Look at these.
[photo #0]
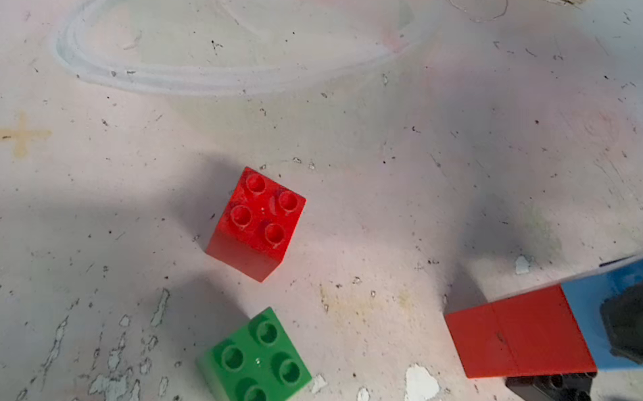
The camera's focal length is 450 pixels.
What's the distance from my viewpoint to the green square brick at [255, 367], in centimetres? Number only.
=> 17.9
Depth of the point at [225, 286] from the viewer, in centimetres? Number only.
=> 22.4
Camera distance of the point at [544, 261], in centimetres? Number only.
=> 29.6
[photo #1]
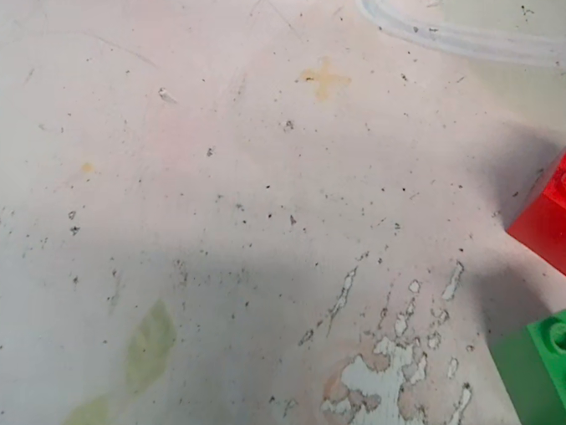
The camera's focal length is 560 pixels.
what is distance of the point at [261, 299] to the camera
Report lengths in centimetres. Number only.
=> 23.3
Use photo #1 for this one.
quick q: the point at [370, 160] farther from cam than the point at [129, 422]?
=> Yes.
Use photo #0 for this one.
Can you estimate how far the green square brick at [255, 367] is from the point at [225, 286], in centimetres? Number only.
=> 5.5
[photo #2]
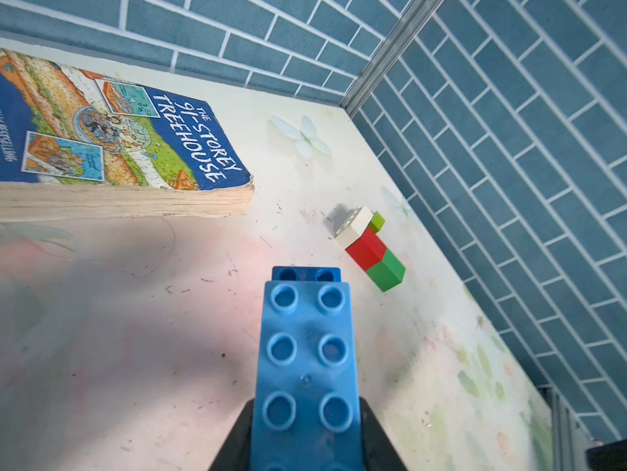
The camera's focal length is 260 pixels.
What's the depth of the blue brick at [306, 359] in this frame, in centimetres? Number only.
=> 7.6
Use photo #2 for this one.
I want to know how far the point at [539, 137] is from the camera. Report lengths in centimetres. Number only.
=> 49.3
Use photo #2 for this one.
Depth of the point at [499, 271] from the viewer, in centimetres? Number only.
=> 56.2
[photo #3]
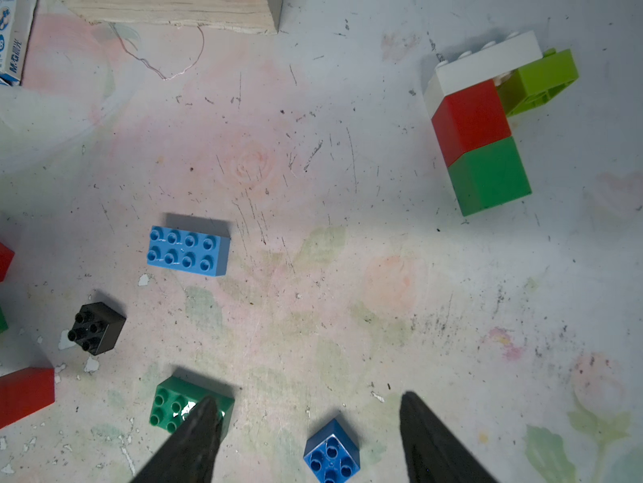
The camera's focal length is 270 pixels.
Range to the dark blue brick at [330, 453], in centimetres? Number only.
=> 20.4
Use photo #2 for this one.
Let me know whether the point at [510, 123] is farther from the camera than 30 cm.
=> Yes.
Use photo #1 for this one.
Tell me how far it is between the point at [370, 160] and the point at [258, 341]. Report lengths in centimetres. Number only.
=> 8.8
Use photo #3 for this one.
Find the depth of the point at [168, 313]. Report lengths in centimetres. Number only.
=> 24.2
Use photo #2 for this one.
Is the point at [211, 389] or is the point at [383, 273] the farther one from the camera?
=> point at [383, 273]
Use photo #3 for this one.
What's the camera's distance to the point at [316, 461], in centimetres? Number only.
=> 20.3
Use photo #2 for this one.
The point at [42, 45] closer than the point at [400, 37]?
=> Yes.
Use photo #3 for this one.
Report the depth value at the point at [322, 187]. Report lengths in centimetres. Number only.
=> 23.6
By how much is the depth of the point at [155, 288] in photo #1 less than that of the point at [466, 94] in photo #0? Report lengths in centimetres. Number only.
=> 8.7
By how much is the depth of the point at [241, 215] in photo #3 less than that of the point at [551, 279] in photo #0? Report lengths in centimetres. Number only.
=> 5.3
